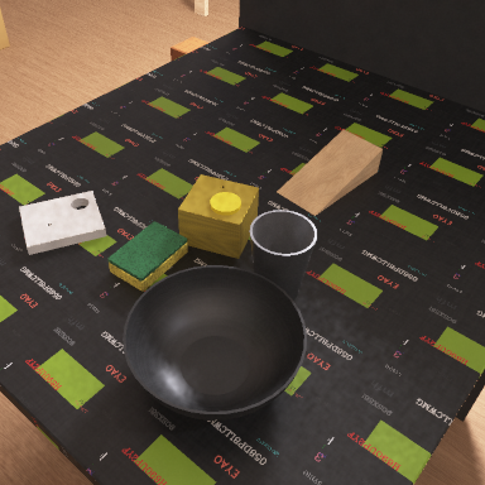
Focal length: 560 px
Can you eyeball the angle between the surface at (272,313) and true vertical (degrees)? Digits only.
33
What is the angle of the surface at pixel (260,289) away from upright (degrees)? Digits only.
19
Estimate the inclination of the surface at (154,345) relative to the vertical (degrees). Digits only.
47
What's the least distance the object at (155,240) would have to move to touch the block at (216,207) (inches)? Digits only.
0.2
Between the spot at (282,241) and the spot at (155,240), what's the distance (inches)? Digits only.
6.8
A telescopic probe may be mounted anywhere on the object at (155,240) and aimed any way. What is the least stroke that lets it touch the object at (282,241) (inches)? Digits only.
4.2
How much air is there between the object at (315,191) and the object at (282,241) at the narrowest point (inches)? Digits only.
5.2
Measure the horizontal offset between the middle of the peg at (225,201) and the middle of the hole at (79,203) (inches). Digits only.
8.8
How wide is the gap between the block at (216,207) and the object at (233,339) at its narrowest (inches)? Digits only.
3.1
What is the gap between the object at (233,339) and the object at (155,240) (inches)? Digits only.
2.3
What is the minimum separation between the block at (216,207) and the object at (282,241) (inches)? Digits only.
1.5
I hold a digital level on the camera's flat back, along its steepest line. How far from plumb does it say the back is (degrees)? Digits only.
44
